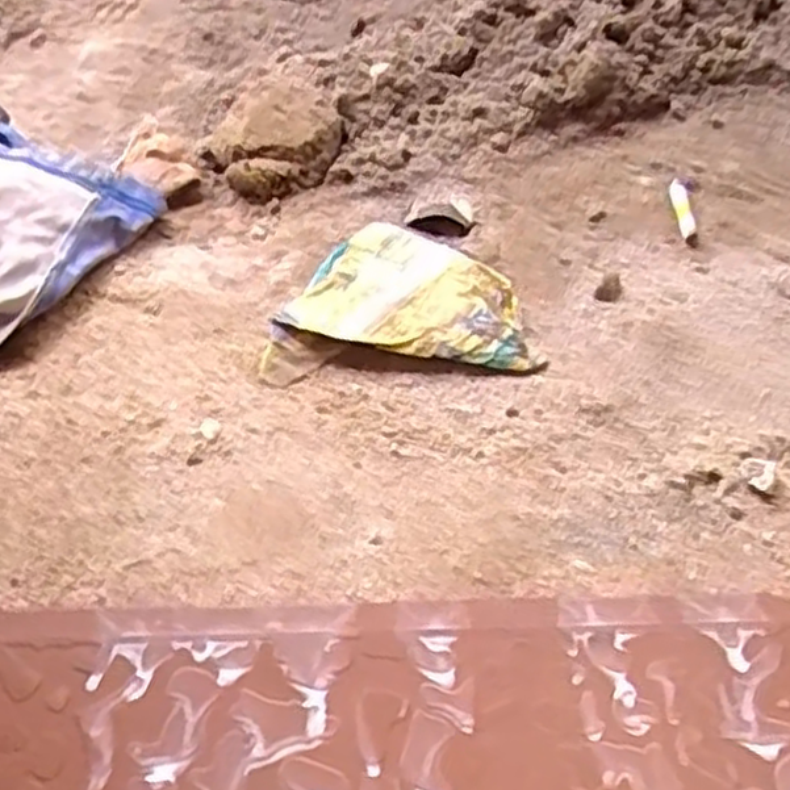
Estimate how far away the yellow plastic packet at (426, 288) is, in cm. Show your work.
Edges: (281, 307), (545, 362)
Real size ~ 14.2 cm
Apparent size = sqrt((545 - 281)**2 + (362 - 307)**2) = 270 px
Focal length ~ 960 px
Depth = focal length * real size / apparent size = 960 * 14.2 / 270 = 50.5 cm
